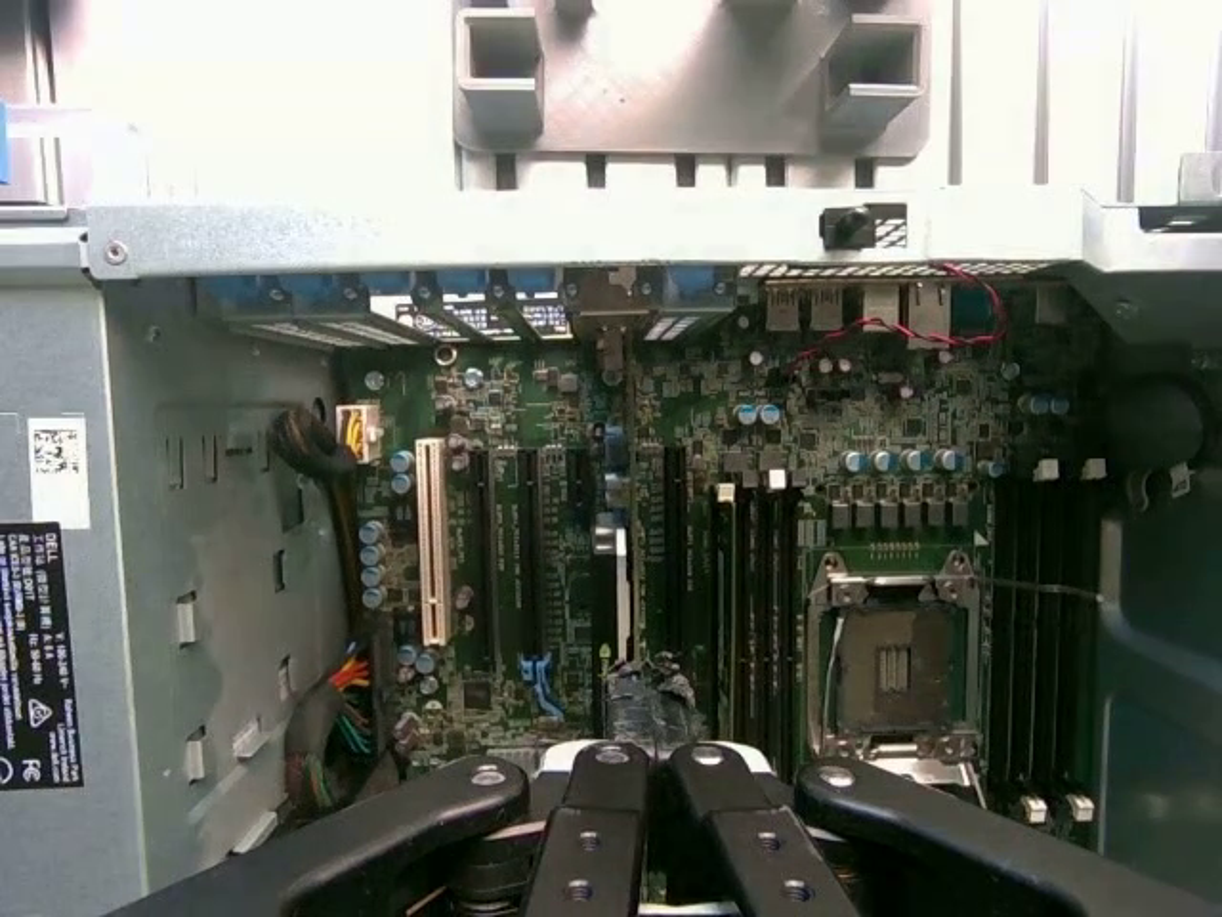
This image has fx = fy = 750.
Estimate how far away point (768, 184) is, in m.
0.33
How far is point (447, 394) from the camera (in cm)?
31.8
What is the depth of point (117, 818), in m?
0.18
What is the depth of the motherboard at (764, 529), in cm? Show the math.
Physical span: about 27.6 cm
Edge pixels: (364, 543), (1007, 521)
Span in pixels = sqrt((1007 - 364)^2 + (543 - 521)^2) = 643 px
Depth = focal length * physical span / span in pixels = 750 * 27.6 / 643 = 32.2 cm
